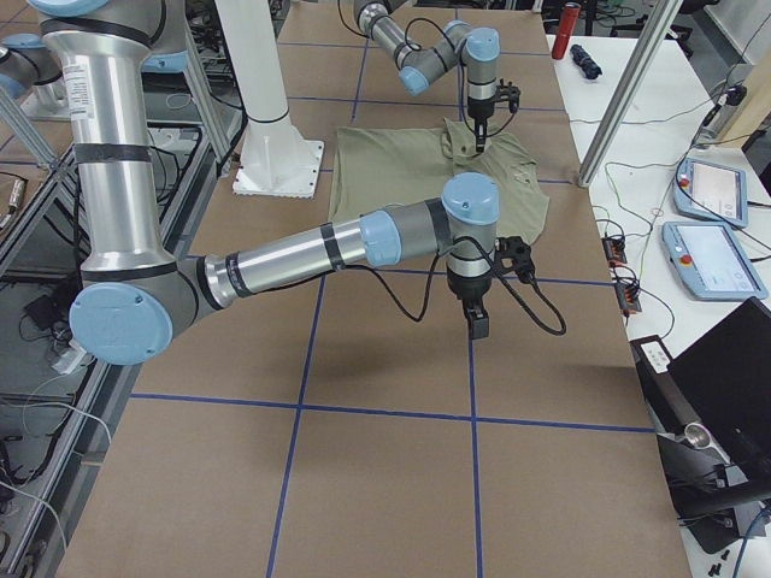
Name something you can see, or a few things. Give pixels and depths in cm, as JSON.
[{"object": "aluminium frame post", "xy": [661, 21], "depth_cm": 102.1}, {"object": "black power adapter", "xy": [652, 355], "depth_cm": 113.7}, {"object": "folded navy umbrella", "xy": [584, 60], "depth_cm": 203.3}, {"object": "orange black connector block", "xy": [613, 246], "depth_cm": 138.1}, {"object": "red cardboard tube", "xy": [569, 19], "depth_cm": 195.8}]
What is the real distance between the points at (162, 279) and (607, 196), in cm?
148.8
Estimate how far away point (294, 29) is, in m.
2.050
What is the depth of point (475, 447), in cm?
97.4
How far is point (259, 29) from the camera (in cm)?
107.3
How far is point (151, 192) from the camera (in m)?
0.596
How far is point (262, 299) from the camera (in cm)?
119.1
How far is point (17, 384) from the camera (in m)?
1.809
